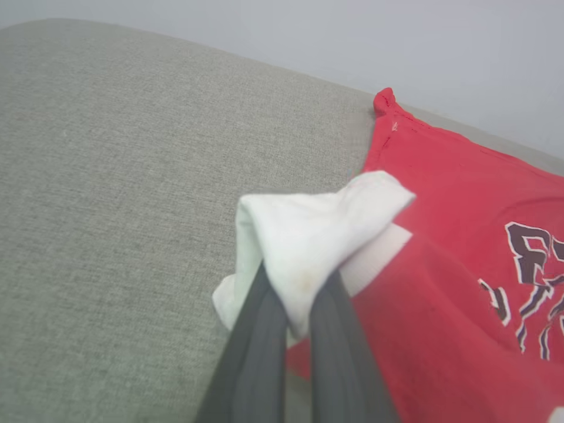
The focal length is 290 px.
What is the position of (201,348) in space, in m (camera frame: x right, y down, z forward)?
(-0.037, 0.063, 0.139)

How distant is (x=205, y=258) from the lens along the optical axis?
0.17 metres

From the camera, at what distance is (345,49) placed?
0.51 m

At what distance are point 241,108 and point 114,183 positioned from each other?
5.32 inches

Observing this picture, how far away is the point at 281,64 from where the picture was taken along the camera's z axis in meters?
0.54

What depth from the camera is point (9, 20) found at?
55.9 cm

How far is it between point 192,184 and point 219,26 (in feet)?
1.47

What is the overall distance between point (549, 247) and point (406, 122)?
187 mm

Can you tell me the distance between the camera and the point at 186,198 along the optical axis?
7.43 inches

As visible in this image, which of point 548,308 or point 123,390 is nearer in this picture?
point 123,390

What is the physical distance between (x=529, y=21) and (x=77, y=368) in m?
0.71

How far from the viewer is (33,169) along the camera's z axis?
18.3 centimetres

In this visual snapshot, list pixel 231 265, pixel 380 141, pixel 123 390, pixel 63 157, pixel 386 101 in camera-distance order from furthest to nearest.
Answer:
1. pixel 386 101
2. pixel 380 141
3. pixel 63 157
4. pixel 231 265
5. pixel 123 390

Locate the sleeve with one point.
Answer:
[310,234]

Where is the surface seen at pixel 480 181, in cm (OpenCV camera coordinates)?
(20.0, -3.0, 27.2)

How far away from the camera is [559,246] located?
0.23 meters

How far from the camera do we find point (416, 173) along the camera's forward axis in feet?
0.86

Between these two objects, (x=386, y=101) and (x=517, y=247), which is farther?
(x=386, y=101)

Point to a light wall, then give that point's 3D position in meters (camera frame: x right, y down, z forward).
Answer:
[403,47], at (0.220, -0.298, 0.492)
